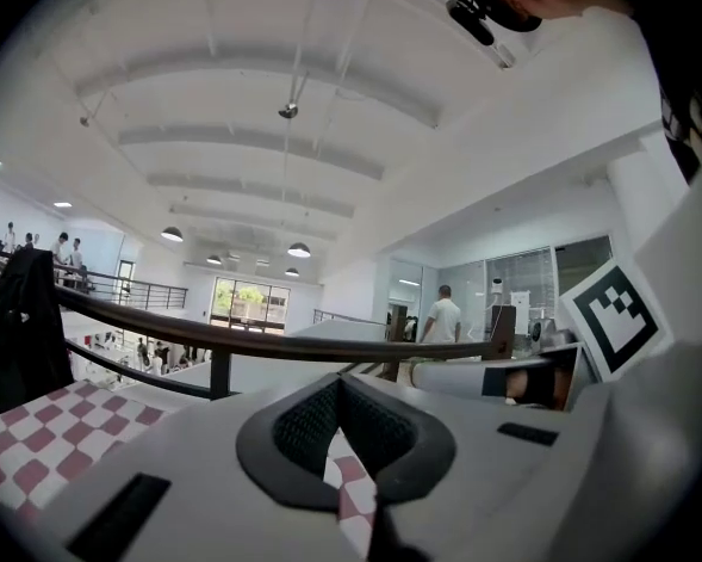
is point (309, 173) further away than 160 centimetres from cam
Write 1 for yes and 0 for no.
Answer: 1
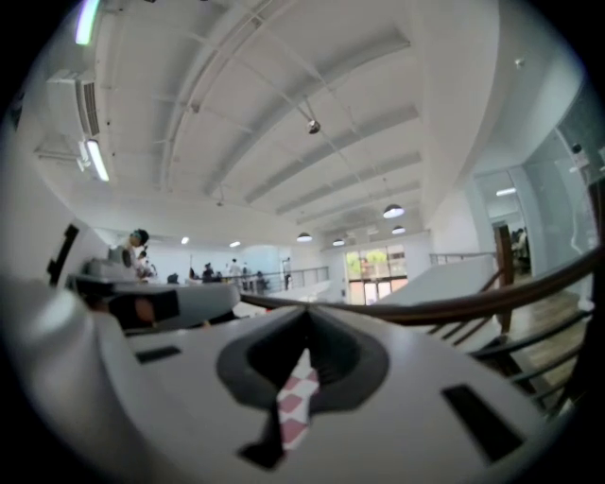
is point (379, 120) further away than 100 centimetres from cam
Write 1 for yes and 0 for no.
Answer: 1
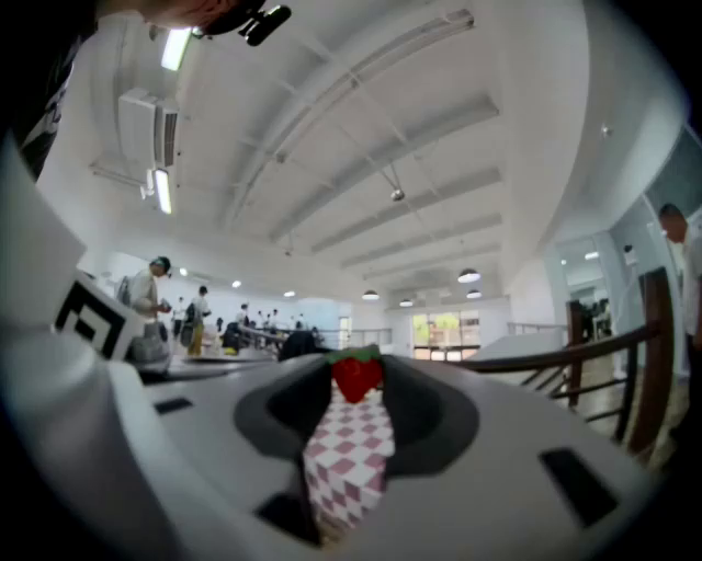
is point (473, 191) further away than 600 centimetres from cam
Write 1 for yes and 0 for no.
Answer: 0
